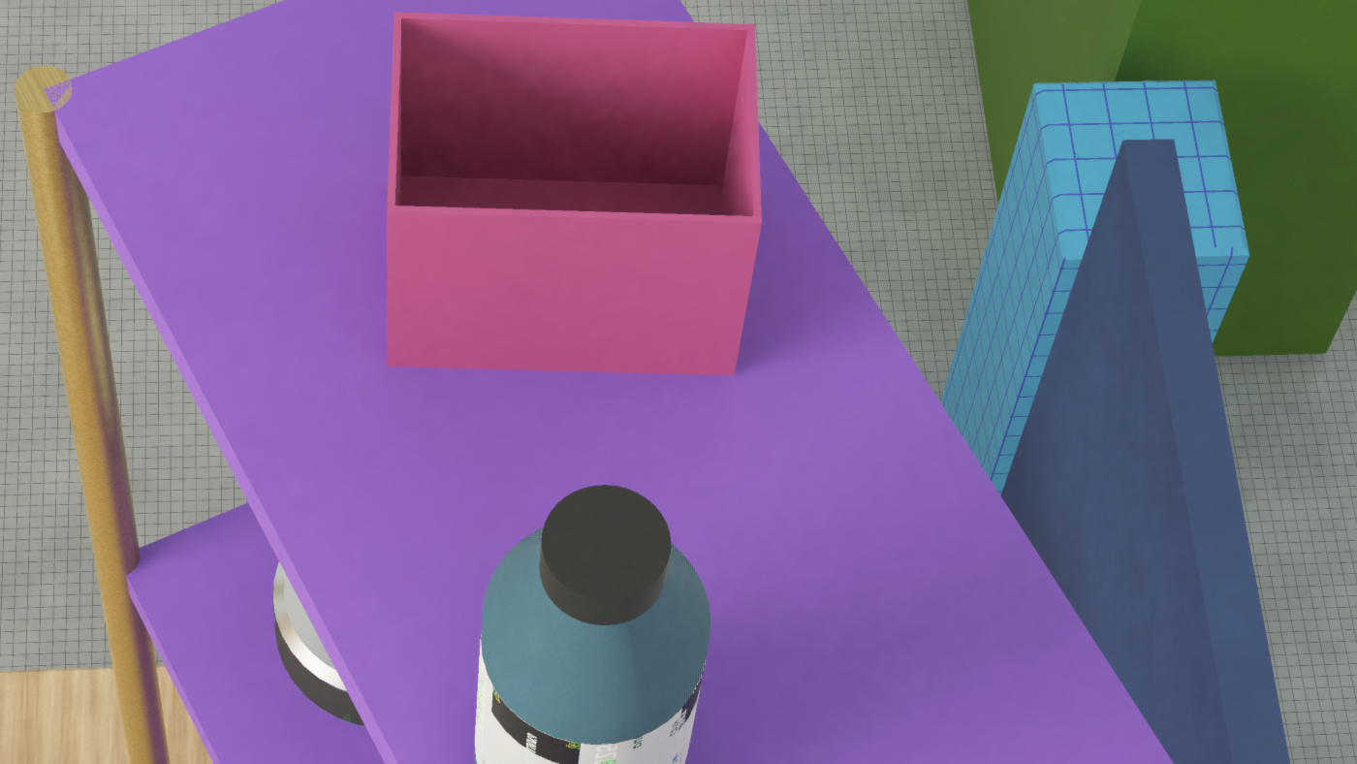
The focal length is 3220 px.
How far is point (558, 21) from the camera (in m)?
0.88
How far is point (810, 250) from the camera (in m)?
0.94
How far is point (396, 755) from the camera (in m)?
0.85
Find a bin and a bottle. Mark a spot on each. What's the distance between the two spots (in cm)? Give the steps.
Bin: at (571, 152), depth ≈ 93.2 cm
Bottle: at (592, 640), depth ≈ 75.1 cm
Offset in the image plane ≈ 12.7 cm
Depth offset = 93.2 - 75.1 = 18.1 cm
Straight-line distance = √(offset in the image plane² + depth offset²) = √(12.7² + 18.1²) = 22.1 cm
